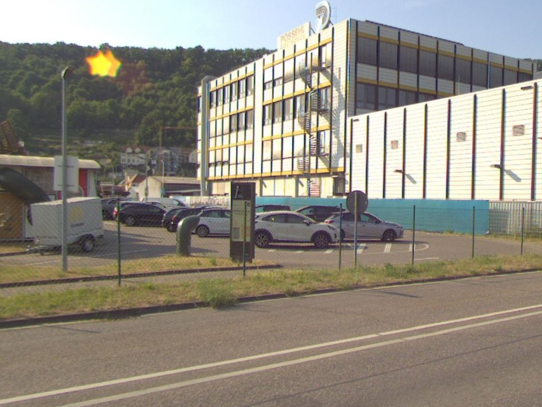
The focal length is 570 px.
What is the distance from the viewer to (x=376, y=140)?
47.7 metres

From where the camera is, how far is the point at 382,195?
154ft

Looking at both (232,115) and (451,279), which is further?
(232,115)

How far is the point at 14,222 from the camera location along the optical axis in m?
24.3

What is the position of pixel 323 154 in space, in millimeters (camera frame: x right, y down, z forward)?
(5159, -4575, 55414)

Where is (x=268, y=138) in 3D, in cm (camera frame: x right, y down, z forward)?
(-5, -706, 6604)

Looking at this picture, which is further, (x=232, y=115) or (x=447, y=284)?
(x=232, y=115)

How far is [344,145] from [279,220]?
93.3 ft

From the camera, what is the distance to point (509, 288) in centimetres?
1084

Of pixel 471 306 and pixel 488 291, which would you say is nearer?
pixel 471 306

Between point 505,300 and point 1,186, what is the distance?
20.6 metres

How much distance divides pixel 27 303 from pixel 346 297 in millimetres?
4936

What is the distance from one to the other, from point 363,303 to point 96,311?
404 centimetres

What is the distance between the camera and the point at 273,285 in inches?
422

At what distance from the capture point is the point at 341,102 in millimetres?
52613

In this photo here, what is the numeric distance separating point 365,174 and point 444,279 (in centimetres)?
3718

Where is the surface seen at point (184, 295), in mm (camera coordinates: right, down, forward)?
(-1377, 1451, 9670)

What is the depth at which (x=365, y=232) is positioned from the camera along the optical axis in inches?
1074

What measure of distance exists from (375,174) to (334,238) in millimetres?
24127

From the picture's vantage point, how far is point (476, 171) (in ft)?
123

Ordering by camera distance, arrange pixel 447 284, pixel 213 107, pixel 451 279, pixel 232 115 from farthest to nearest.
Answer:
pixel 213 107
pixel 232 115
pixel 451 279
pixel 447 284

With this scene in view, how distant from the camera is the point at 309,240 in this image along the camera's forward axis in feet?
81.4

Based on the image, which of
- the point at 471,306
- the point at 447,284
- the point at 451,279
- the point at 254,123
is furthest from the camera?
the point at 254,123
